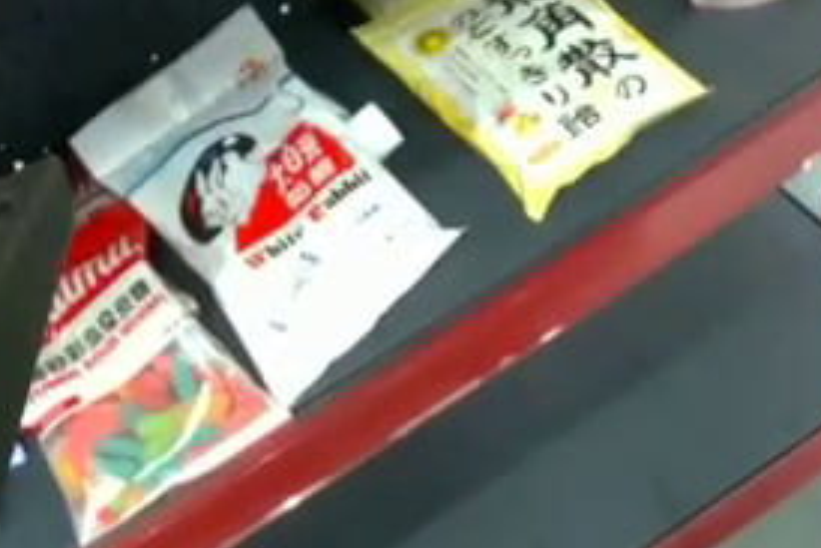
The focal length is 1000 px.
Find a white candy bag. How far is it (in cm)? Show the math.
Position in the image: (226, 151)
Edge pixels: (190, 262), (346, 118)
Span in pixels = sqrt((346 - 190)**2 + (262 - 118)**2) = 212 px
True span ~ 12.7 cm
Depth = focal length * true span / span in pixels = 1000 * 12.7 / 212 = 59.9 cm
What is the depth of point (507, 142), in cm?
58.1
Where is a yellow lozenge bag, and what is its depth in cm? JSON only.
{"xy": [507, 43], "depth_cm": 61.6}
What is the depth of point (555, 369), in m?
0.947
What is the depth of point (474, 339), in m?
0.558
